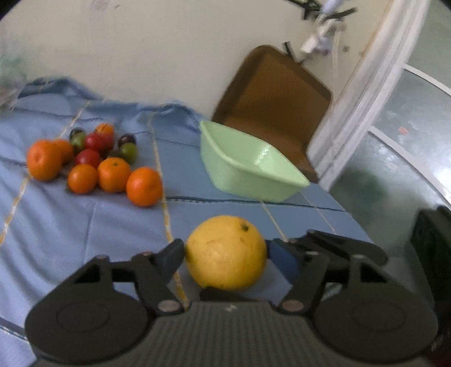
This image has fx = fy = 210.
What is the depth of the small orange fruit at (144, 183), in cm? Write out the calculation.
Real size ≈ 3.7 cm
Opposite edges: (144, 166), (144, 206)
Size in the image = 206 - 166 = 40 px
Distance = focal length × real size / size in the image = 210 × 3.7 / 40 = 19.4 cm
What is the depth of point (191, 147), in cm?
36.9
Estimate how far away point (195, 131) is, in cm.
45.0
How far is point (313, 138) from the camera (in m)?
0.699
